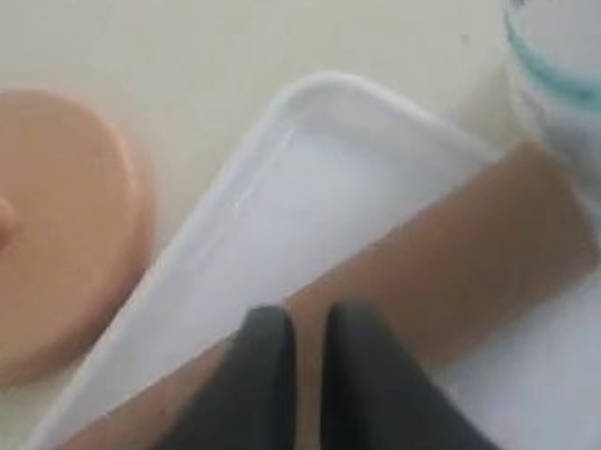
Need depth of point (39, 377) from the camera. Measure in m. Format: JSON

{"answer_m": 0.375}

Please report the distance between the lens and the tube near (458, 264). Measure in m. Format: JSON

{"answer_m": 0.305}

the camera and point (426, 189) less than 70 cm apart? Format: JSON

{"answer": true}

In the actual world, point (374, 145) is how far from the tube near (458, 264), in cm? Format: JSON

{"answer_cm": 8.5}

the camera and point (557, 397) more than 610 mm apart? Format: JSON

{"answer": false}

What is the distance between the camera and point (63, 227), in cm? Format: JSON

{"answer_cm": 37.5}

